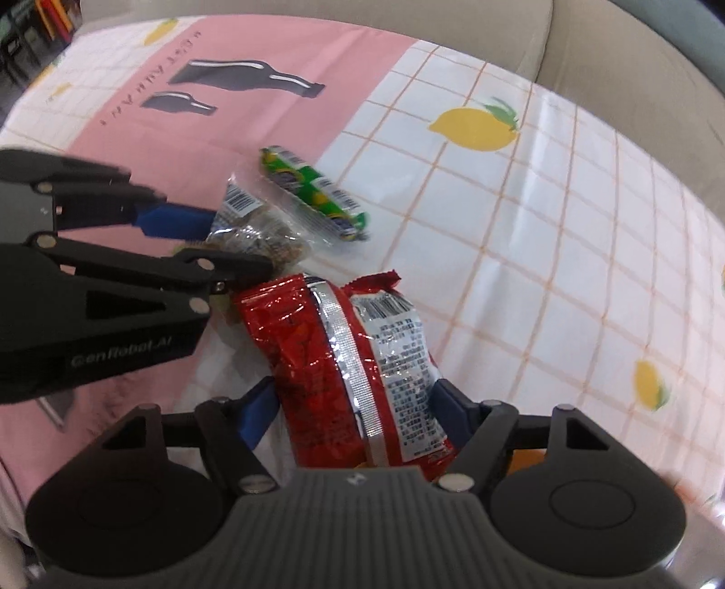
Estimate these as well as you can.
what depth is the surface at x=594, y=223 at
Give it in mm.
199

Which is nearer in depth, the surface at x=583, y=208 or the surface at x=284, y=449?
surface at x=284, y=449

How far into the scene is the surface at x=315, y=345, counting from the camera, in mm?
118

